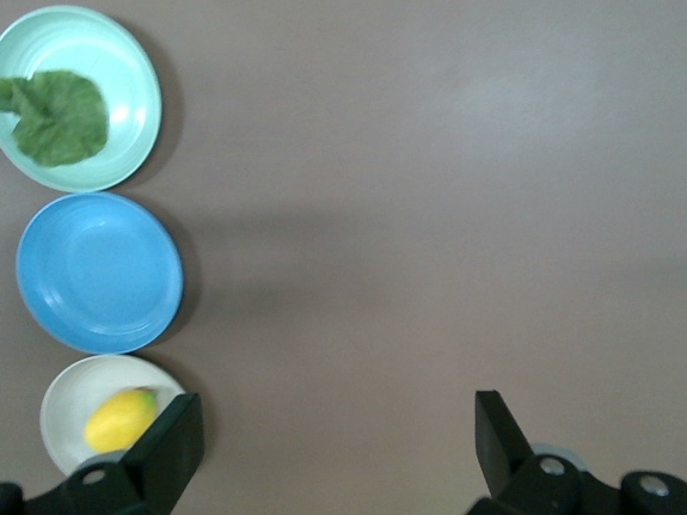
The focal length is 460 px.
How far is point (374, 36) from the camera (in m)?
0.506
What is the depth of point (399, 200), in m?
0.537
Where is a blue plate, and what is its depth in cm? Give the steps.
Pixel: (98, 261)
Endpoints: (17, 273), (182, 273)
Apparent size = 182 − 17 = 165 px
Real size ≈ 19.1 cm
Distance from the camera = focal length × real size / apparent size = 460 × 19.1 / 165 = 53.2 cm
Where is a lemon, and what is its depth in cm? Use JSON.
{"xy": [127, 412], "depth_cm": 53.0}
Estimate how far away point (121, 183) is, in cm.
54.3
